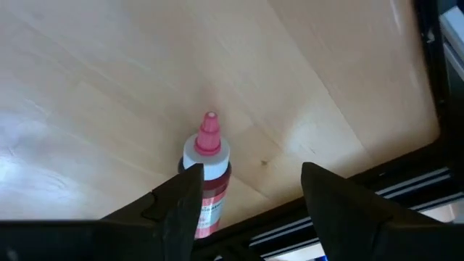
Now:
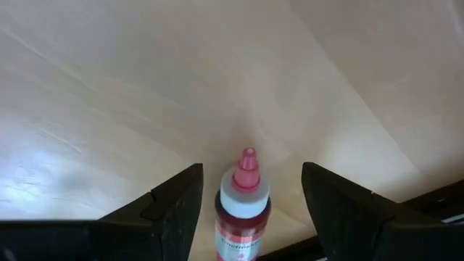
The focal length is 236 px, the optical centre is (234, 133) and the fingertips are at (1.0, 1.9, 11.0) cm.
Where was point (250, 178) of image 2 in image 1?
[211, 141]
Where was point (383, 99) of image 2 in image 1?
[336, 78]
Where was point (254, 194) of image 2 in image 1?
[215, 157]
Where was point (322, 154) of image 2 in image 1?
[283, 128]
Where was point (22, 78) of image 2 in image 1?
out of view
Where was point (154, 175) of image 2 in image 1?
[114, 137]
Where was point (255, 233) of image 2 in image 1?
[216, 195]
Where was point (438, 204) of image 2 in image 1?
[379, 177]
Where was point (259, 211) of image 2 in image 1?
[219, 173]
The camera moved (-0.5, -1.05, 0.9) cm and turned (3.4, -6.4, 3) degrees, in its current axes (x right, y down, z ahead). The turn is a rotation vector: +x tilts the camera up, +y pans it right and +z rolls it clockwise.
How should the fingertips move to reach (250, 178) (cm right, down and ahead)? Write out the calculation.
Same point in image 1: (211, 141)
Lens distortion: small
Without the rotation = (211, 141) rotated by (-3.4, 6.4, -3) degrees = (238, 156)
Shift in y = 156 - 178 = -22 px
Pixels from centre = 156 - 133 = 23 px
Depth = (focal length × move down - pixels from centre × move ahead) / shift = (236 × (-1.05) - 23 × 0.9) / (-22) = (-247.8 - 20.7) / (-22) = -268.5 / (-22) = 12.2 cm
Right of the camera = (x - centre x) × depth / focal length = (250 - 234) × 12.2 / 236 = 0.8 cm
Down from the camera = (y - centre y) × depth / focal length = (178 - 133) × 12.2 / 236 = 2.3 cm
Offset = (right, down, depth) - fingertips = (0.8, 2.3, 12.2) - (1.0, 1.9, 11.0) = (-0.2, 0.4, 1.2) cm
Between the fingers? maybe
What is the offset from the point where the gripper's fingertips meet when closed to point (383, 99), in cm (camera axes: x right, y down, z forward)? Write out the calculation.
Same point in image 1: (336, 78)
Lens distortion: small
Without the rotation = (336, 78) rotated by (-3.4, 6.4, -3) degrees = (365, 84)
Shift in x = 365 - 383 = -18 px
Pixels from centre = 365 - 234 = 131 px
Depth = (focal length × move right - pixels from centre × move ahead) / shift = (236 × (-0.5) - 131 × 0.9) / (-18) = (-118 - 117.9) / (-18) = -235.9 / (-18) = 13.1 cm
Right of the camera = (x - centre x) × depth / focal length = (383 - 234) × 13.1 / 236 = 8.3 cm
Down from the camera = (y - centre y) × depth / focal length = (99 - 133) × 13.1 / 236 = -1.9 cm
Offset = (right, down, depth) - fingertips = (8.3, -1.9, 13.1) - (1.0, 1.9, 11.0) = (7.3, -3.8, 2.1) cm
Between the fingers? no
